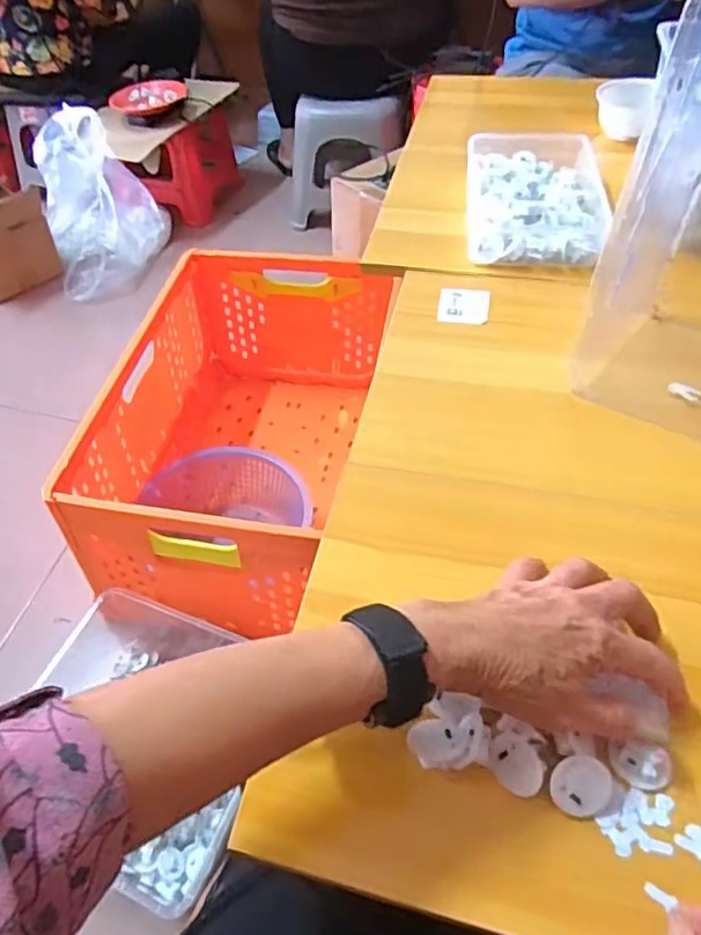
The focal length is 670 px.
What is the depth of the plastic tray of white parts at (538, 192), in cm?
79.0
